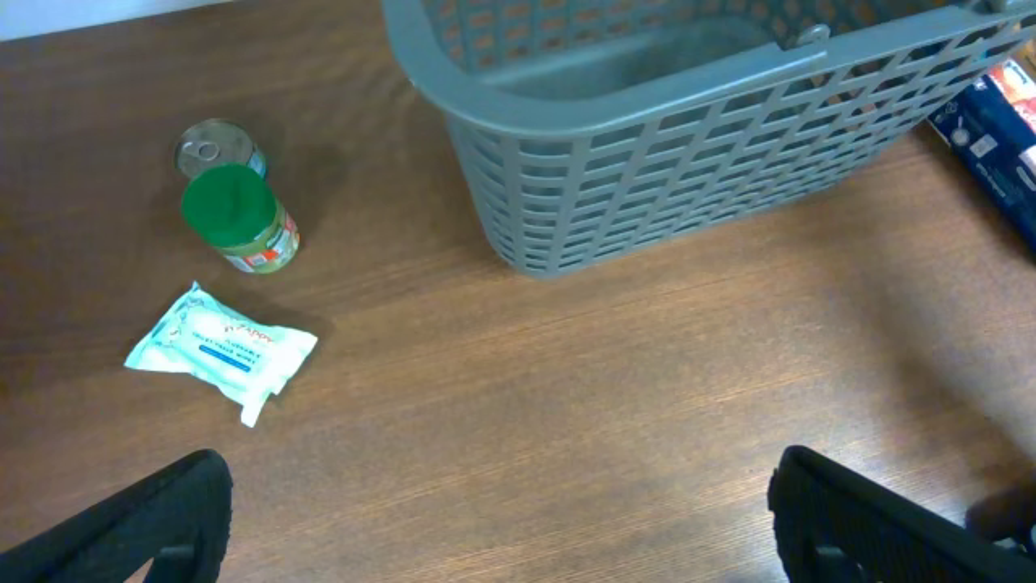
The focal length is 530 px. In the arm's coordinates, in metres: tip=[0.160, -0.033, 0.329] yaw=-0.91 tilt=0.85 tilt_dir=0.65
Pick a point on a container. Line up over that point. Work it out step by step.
Container: at (711, 146)
Where the gripper would land: (511, 504)
Gap right in the picture: about 0.114 m
Gap up in the picture: about 0.194 m
Picture right, in the arm's axes = (cos(yaw), sin(yaw)) = (cos(-0.91), sin(-0.91)) = (0.614, -0.790)
Picture up, in the arm's axes = (-sin(yaw), cos(yaw)) = (0.790, 0.614)
Move = gap right * picture right + gap up * picture up = 0.114 * (0.614, -0.790) + 0.194 * (0.790, 0.614) = (0.223, 0.029) m
Goal = tip + move = (0.160, -0.033) + (0.223, 0.029) = (0.383, -0.004) m
Length of the move = sqrt(0.223^2 + 0.029^2) = 0.225 m
Lined up already (within 0.02 m)? 0.225 >= 0.02, so no
